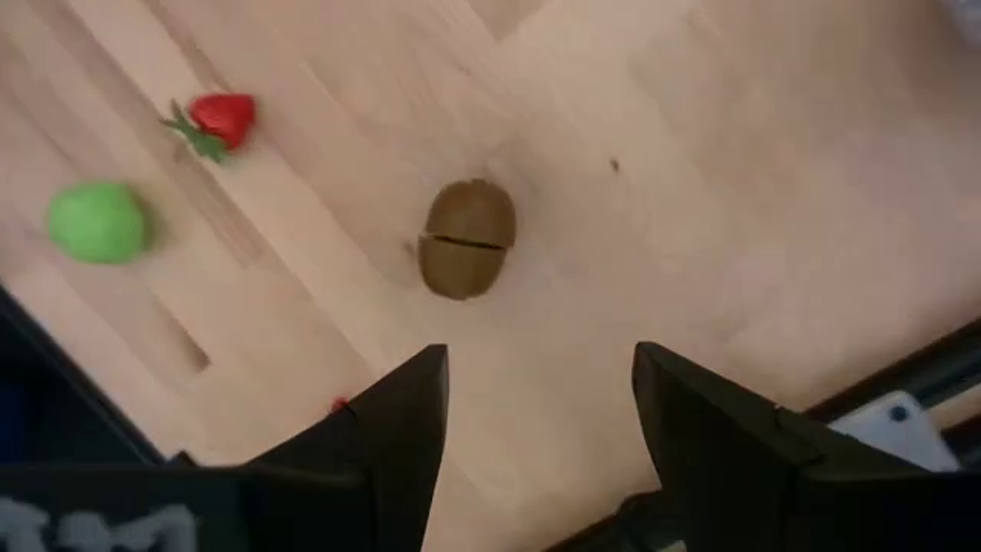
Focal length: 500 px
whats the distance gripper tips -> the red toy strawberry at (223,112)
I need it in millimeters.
253 millimeters.

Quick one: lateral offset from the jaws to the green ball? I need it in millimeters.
Left: 240 millimeters.

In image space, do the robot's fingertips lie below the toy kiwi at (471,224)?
Yes.

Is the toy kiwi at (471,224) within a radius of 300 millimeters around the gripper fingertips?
Yes.

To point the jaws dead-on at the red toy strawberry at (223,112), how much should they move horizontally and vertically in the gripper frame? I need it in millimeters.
Left: 159 millimeters, up: 46 millimeters.

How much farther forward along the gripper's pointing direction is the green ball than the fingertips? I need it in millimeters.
183 millimeters.

